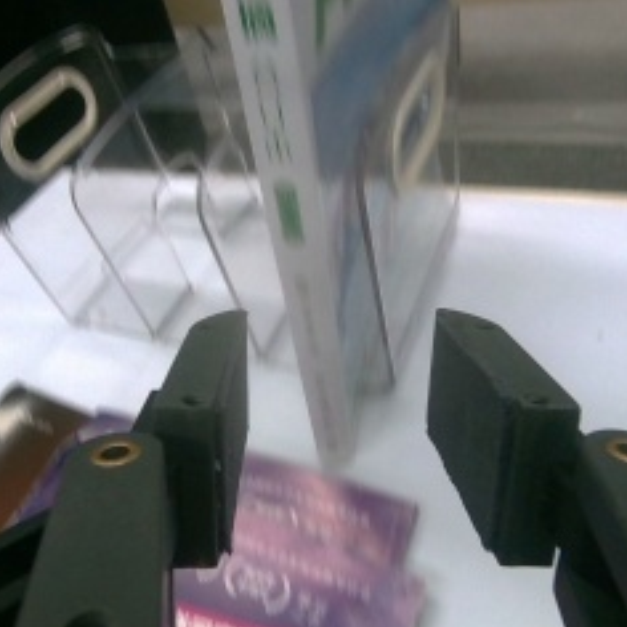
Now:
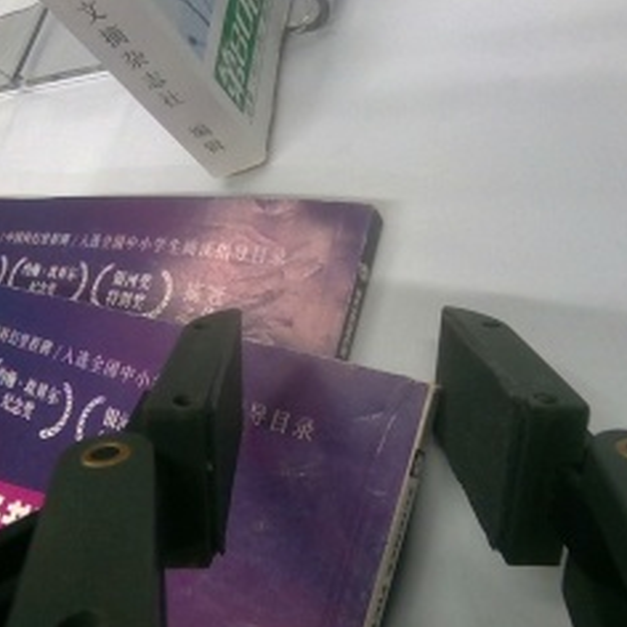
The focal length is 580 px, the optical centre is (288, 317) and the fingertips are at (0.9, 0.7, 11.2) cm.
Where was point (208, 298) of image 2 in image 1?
[321, 533]
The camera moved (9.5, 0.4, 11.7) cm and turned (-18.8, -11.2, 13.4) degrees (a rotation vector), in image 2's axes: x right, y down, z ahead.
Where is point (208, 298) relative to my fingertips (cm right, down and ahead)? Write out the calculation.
Match in image 1: (321, 533)
Lens distortion: small
Without the rotation = (321, 533) rotated by (18.8, 11.2, -13.4) degrees = (459, 312)
Shift in x = 459 - 208 = 251 px
Pixels from centre = 459 - 288 = 171 px
Depth = (focal length · move right - pixels from centre · move ahead) / shift = (580 · 9.5 - 171 · 11.7) / 251 = (5510 - 2000.7) / 251 = 3509.3 / 251 = 14.0 cm
Right of the camera = (x - centre x) · depth / focal length = (208 - 288) · 14.0 / 580 = -1.9 cm
Down from the camera = (y - centre y) · depth / focal length = (298 - 317) · 14.0 / 580 = -0.5 cm
From the fingertips = (right, down, depth) - fingertips = (-1.9, -0.5, 14.0) - (0.9, 0.7, 11.2) = (-2.8, -1.2, 2.8) cm
Would closing now pinch that exact spot? no
